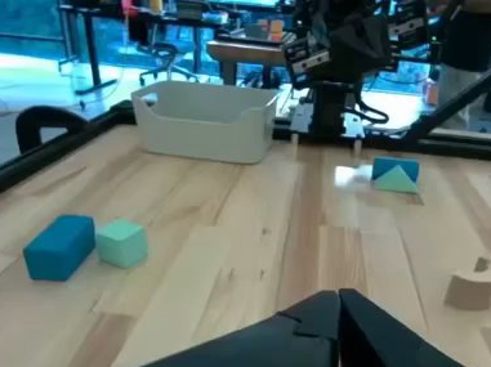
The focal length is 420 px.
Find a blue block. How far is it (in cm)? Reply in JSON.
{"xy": [62, 246], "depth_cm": 33.4}
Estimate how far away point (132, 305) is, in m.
0.33
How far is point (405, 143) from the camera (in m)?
0.72
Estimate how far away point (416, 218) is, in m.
0.50
